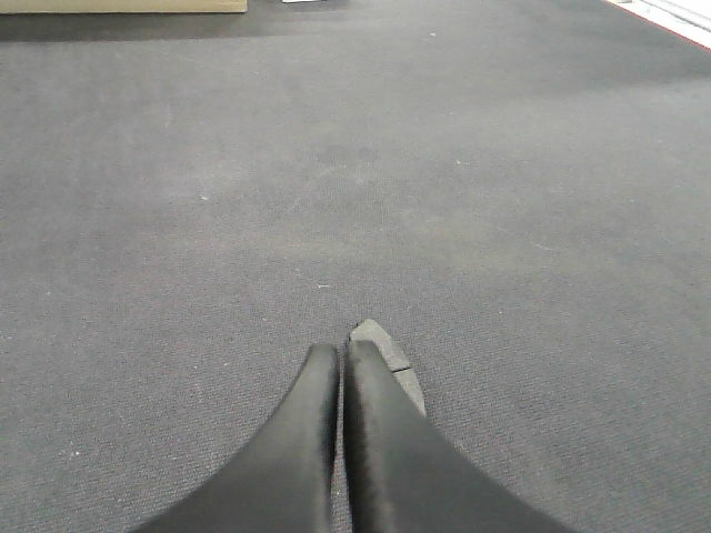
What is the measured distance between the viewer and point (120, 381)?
36.2 centimetres

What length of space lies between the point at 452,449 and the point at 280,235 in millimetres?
415

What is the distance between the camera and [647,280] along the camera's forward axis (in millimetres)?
470

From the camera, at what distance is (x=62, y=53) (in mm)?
761

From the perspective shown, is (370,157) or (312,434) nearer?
(312,434)

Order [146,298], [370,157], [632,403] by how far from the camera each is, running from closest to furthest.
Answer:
[632,403] → [146,298] → [370,157]

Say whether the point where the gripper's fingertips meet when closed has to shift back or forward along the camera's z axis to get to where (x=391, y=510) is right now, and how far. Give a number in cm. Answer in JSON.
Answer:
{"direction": "back", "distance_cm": 5.9}

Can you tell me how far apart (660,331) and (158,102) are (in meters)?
0.577

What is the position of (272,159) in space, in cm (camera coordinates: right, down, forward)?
(-6.9, -9.1, 58.1)

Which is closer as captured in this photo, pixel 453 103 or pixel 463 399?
pixel 463 399

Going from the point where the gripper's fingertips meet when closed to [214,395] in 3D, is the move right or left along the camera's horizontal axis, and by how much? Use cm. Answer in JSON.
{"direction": "left", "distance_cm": 8.0}

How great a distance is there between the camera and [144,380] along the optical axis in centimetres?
36.4

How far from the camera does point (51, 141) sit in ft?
1.908

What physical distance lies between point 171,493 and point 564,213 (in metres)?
0.424

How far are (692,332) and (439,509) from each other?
17.83 inches

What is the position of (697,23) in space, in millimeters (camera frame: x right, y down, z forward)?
(647, -400, 983)

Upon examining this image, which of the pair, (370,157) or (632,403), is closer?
(632,403)

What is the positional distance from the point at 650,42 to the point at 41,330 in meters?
1.016

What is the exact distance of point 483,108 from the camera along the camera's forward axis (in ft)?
2.323

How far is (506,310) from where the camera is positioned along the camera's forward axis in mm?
432

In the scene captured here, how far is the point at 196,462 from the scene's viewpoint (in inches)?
12.76

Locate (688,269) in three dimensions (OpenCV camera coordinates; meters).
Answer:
(0.308, 0.021, 0.484)

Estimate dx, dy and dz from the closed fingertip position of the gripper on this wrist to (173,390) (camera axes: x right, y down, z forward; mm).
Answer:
(-107, 64, 239)

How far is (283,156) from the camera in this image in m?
0.587

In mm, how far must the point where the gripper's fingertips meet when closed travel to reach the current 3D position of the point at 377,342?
268

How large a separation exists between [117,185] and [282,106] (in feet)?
0.783

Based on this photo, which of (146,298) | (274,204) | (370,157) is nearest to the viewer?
(146,298)
